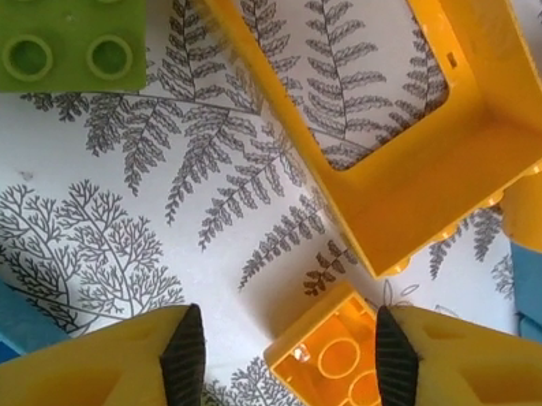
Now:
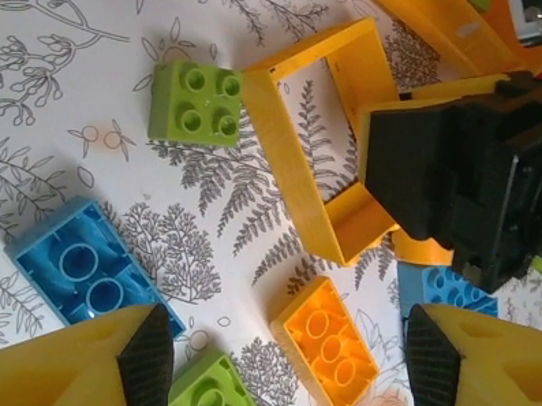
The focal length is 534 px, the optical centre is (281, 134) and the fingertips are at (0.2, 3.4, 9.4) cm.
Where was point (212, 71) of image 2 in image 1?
out of view
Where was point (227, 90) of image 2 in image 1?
out of view
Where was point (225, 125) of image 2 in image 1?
[103, 54]
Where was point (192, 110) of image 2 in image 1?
[22, 35]
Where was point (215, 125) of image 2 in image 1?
[83, 57]
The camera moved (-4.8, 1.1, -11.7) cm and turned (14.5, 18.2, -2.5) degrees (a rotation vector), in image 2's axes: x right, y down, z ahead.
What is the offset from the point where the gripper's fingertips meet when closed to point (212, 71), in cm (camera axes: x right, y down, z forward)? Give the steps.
Same point in image 1: out of view, so can't triangulate
Depth ≈ 21.4 cm
Right of the camera = (x − centre x) × depth ÷ focal length = (212 − 281) × 21.4 ÷ 534 = -2.8 cm
Down from the camera = (y − centre y) × depth ÷ focal length = (71 − 134) × 21.4 ÷ 534 = -2.5 cm
Offset = (right, down, depth) − fingertips = (-2.8, -2.5, 21.4) − (0.2, 3.4, 9.4) = (-3.0, -5.9, 12.0) cm
Between the fingers? no
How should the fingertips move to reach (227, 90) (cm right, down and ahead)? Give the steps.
Same point in image 1: out of view, so can't triangulate
Depth ≈ 21.8 cm
Right of the camera = (x − centre x) × depth ÷ focal length = (227 − 281) × 21.8 ÷ 534 = -2.2 cm
Down from the camera = (y − centre y) × depth ÷ focal length = (90 − 134) × 21.8 ÷ 534 = -1.8 cm
Offset = (right, down, depth) − fingertips = (-2.2, -1.8, 21.8) − (0.2, 3.4, 9.4) = (-2.4, -5.2, 12.4) cm
Between the fingers? no
